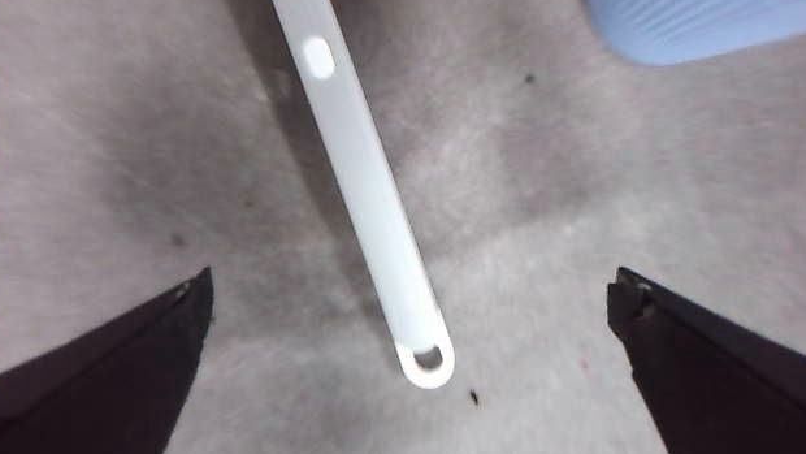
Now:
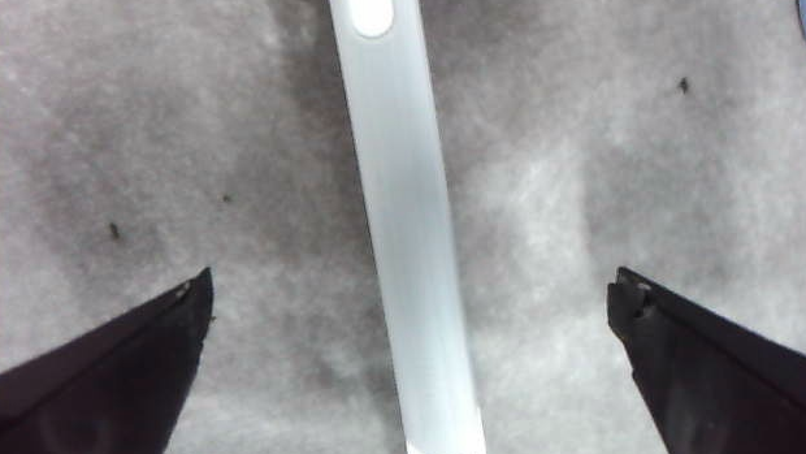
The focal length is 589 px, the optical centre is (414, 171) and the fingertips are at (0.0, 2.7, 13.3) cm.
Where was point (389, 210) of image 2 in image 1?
[355, 185]
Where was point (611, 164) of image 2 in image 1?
[496, 136]
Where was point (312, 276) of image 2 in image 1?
[314, 245]
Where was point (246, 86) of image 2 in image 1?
[250, 128]
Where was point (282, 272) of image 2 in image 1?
[293, 246]
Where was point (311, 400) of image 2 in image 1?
[326, 331]
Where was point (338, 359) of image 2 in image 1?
[340, 299]
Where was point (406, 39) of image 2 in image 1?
[346, 79]
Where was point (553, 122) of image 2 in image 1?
[452, 116]
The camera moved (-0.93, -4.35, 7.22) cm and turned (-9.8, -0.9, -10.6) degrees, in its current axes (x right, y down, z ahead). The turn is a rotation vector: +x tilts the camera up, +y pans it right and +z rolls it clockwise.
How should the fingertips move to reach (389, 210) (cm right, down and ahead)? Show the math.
Match in image 1: (355, 185)
Lens distortion: small
Without the rotation = (355, 185) rotated by (9.8, 0.9, 10.6) degrees = (371, 74)
Parallax in y = 74 - 210 = -136 px
Pixels from centre = 74 - 171 = -97 px
Depth = (focal length * move down - pixels from centre * move ahead) / parallax = (589 * (-4.35) - (-97) * 7.22) / (-136) = (-2562.15 - (-700.34)) / (-136) = -1861.81 / (-136) = 13.7 cm
Right of the camera = (x - centre x) * depth / focal length = (389 - 414) * 13.7 / 589 = -0.6 cm
Down from the camera = (y - centre y) * depth / focal length = (210 - 171) * 13.7 / 589 = 0.9 cm
From the fingertips = (right, down, depth) - fingertips = (-0.6, 0.9, 13.7) - (0.0, 2.7, 13.3) = (-0.6, -1.8, 0.4) cm
Between the fingers? maybe
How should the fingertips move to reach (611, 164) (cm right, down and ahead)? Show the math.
Match in image 1: (496, 136)
Lens distortion: small
Without the rotation = (496, 136) rotated by (9.8, 0.9, 10.6) degrees = (522, 50)
Parallax in y = 50 - 164 = -114 px
Pixels from centre = 50 - 171 = -121 px
Depth = (focal length * move down - pixels from centre * move ahead) / parallax = (589 * (-4.35) - (-121) * 7.22) / (-114) = (-2562.15 - (-873.62)) / (-114) = -1688.53 / (-114) = 14.8 cm
Right of the camera = (x - centre x) * depth / focal length = (611 - 414) * 14.8 / 589 = 5.0 cm
Down from the camera = (y - centre y) * depth / focal length = (164 - 171) * 14.8 / 589 = -0.2 cm
From the fingertips = (right, down, depth) - fingertips = (5.0, -0.2, 14.8) - (0.0, 2.7, 13.3) = (5.0, -2.9, 1.5) cm
Between the fingers? no
